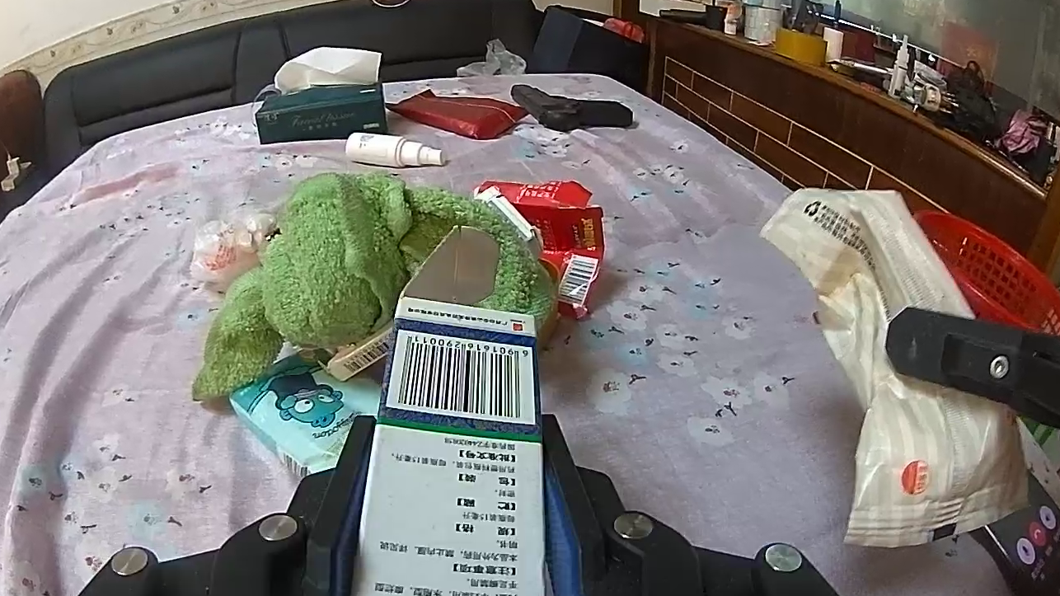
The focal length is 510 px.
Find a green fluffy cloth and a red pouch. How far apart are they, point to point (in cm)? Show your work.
Green fluffy cloth: at (342, 258), depth ~ 18.0 cm
Red pouch: at (470, 116), depth ~ 54.0 cm
Offset in the image plane ~ 19.6 cm
Depth offset = 54.0 - 18.0 = 36.0 cm
Total distance = sqrt(offset in the image plane**2 + depth offset**2) = sqrt(19.6**2 + 36.0**2) = 41.0 cm
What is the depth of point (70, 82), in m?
1.303
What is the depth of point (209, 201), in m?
0.426
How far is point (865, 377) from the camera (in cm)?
10.5
